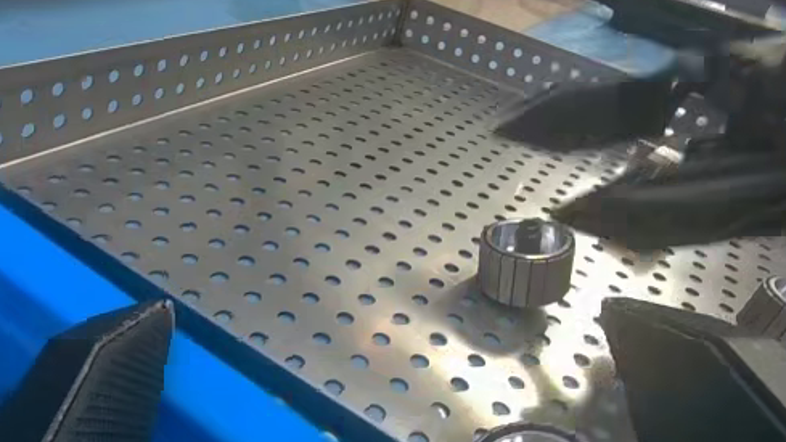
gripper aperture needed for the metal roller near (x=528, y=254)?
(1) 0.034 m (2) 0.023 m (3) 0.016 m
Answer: 1
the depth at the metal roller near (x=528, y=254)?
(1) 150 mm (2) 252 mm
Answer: 2
